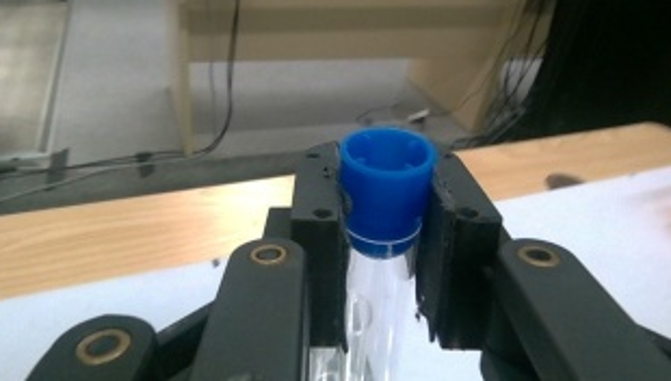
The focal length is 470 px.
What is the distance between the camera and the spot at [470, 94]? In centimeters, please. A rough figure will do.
194 centimeters

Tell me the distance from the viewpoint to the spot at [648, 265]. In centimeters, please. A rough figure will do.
35 centimeters

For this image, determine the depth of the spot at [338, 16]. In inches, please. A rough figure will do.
59 inches

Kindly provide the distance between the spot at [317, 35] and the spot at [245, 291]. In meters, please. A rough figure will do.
1.53 meters

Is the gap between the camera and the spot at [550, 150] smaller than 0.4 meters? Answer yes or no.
No

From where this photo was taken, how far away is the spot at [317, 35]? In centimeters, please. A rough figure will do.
151 centimeters

